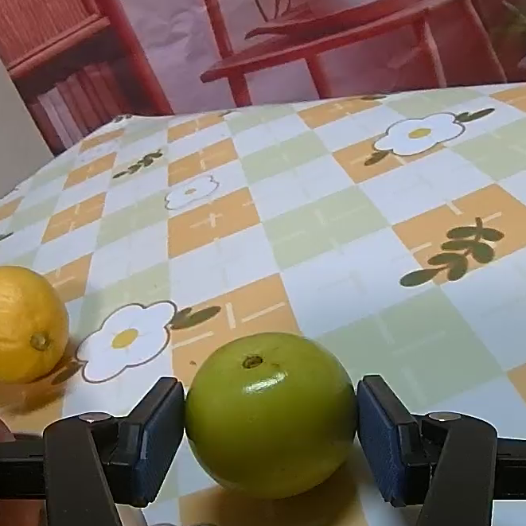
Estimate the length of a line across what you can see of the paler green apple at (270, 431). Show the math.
Physical span ≈ 4.1 cm
Edge pixels: (270, 333), (270, 498)
Span in pixels = 498 − 333 = 165 px
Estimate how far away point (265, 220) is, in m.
0.326
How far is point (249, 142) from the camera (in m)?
0.451
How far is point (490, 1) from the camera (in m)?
0.876
